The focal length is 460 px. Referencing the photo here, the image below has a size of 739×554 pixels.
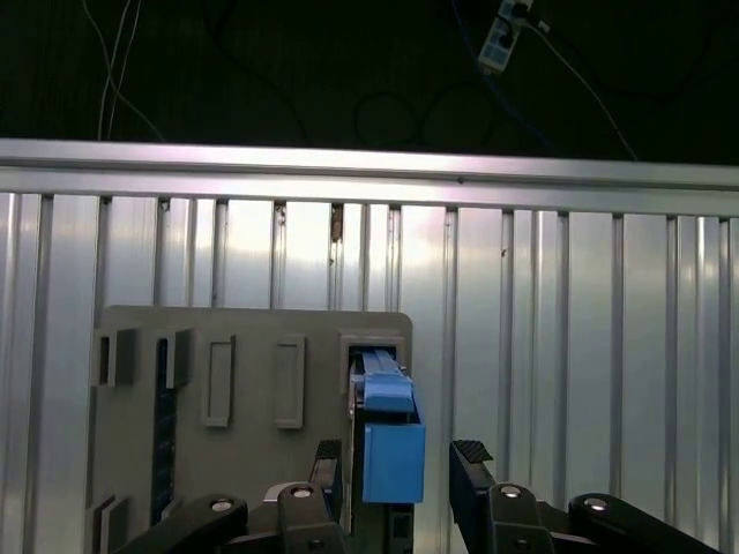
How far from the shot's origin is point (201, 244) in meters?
0.315

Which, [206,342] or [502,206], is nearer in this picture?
[206,342]

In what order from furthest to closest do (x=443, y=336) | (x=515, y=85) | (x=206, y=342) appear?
(x=515, y=85) > (x=443, y=336) > (x=206, y=342)

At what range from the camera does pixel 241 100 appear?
1145 mm

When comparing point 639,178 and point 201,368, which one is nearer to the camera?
point 201,368

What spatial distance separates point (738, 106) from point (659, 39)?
0.890 feet

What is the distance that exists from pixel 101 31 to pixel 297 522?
4.664ft

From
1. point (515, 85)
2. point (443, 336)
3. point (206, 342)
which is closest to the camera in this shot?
point (206, 342)

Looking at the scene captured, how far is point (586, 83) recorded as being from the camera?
1.177m

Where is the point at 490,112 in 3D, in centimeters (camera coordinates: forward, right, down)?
(116.3, 31.4, -43.3)

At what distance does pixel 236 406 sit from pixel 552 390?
0.217 meters

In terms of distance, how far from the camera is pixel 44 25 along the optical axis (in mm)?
1151

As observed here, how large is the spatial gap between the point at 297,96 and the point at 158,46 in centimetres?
37.6

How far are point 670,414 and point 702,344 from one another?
5.6 centimetres

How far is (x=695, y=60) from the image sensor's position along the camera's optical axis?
3.915 ft

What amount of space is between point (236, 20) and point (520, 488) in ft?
4.310

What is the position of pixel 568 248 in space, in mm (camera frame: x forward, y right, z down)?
(325, 144, -24)

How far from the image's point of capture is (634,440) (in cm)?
32.0

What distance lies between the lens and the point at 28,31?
3.770 ft

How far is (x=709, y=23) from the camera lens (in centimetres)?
119.9

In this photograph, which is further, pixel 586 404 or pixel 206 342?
pixel 586 404

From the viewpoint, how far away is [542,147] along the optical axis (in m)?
1.167

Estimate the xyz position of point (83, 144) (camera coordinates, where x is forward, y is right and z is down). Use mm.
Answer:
(313, -195, -95)
